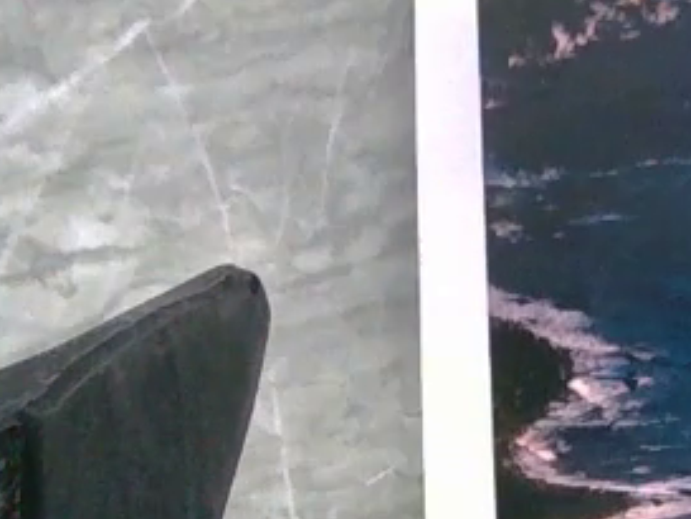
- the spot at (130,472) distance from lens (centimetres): 11.8
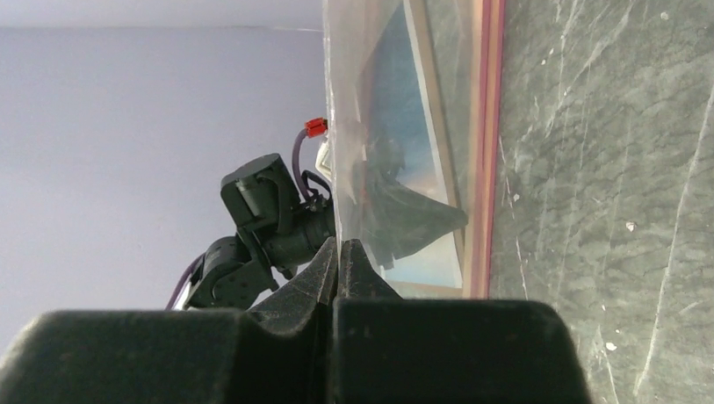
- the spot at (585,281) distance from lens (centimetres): 29.6
